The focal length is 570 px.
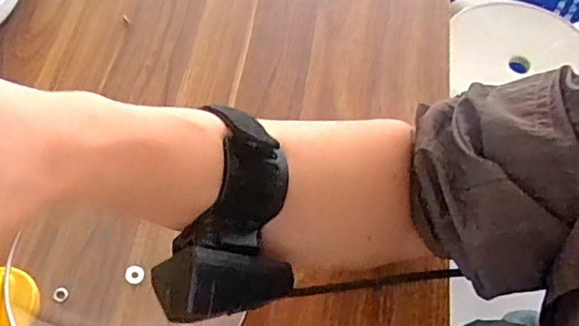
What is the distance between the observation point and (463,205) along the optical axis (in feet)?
1.004

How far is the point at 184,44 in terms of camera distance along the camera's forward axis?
50.5 centimetres

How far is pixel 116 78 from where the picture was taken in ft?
1.576

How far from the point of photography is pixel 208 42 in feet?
1.671

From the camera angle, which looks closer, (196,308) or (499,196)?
(196,308)

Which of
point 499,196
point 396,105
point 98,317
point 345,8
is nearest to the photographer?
point 499,196

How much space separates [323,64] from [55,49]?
236 mm

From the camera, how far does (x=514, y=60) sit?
0.934m

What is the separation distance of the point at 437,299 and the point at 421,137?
14.6 cm

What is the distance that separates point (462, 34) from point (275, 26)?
51.4cm

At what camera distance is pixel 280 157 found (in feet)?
0.923

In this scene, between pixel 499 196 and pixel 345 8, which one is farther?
pixel 345 8

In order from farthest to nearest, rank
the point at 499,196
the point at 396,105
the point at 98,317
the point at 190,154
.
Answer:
the point at 396,105 → the point at 98,317 → the point at 499,196 → the point at 190,154

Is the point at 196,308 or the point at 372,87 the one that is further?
the point at 372,87

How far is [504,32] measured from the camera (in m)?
0.947

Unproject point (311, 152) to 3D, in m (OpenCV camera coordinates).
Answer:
(0.011, -0.005, 0.302)

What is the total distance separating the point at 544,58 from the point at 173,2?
0.650m

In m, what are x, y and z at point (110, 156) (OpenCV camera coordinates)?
(-0.071, -0.003, 0.222)

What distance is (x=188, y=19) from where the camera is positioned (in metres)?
0.521

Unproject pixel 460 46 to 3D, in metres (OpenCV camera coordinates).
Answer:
(0.268, -0.184, 0.932)

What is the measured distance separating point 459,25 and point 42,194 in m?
0.854

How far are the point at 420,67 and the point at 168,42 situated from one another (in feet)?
0.737

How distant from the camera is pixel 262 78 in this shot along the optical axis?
493 millimetres
